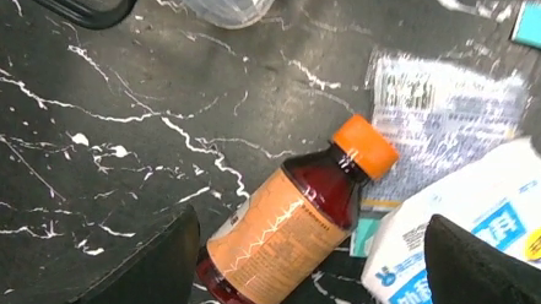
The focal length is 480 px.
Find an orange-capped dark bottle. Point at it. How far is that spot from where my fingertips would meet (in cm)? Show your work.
Where the fingertips would meet: at (309, 227), depth ≈ 14.9 cm
Orange-capped dark bottle: at (283, 231), depth ≈ 19.8 cm
Ahead = object depth − fingertip depth = 19.8 − 14.9 = 4.9 cm
Right of the fingertips ≈ -1.1 cm
Down from the fingertips ≈ 0.8 cm
Distance = √(ahead² + right² + down²) = √(4.9² + (-1.1)² + 0.8²) = 5.1 cm
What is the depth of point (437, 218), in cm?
13.9
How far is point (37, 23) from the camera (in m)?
0.246
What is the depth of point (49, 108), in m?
0.247
